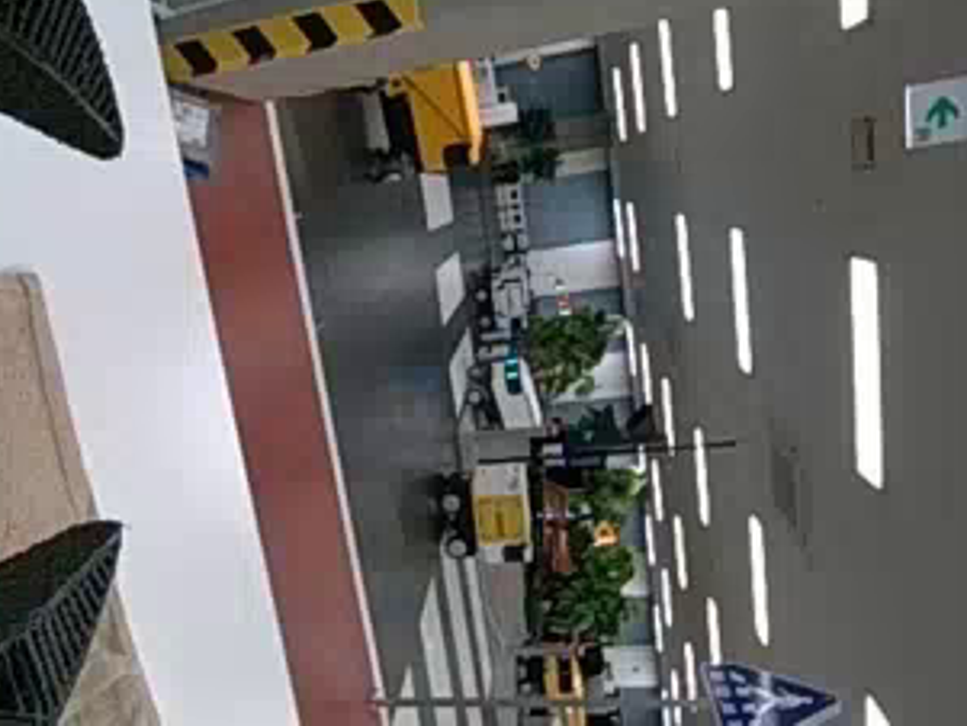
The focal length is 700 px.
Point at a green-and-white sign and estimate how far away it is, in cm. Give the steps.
Pixel: (939, 120)
Opposite edges: (942, 81), (942, 142)
Size in pixels = 142 - 81 = 61 px
True size ≈ 21.6 cm
Distance = focal length · true size / size in pixels = 700 · 21.6 / 61 = 247.9 cm
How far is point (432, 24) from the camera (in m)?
2.004
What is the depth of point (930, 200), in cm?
298.0
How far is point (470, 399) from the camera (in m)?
7.687
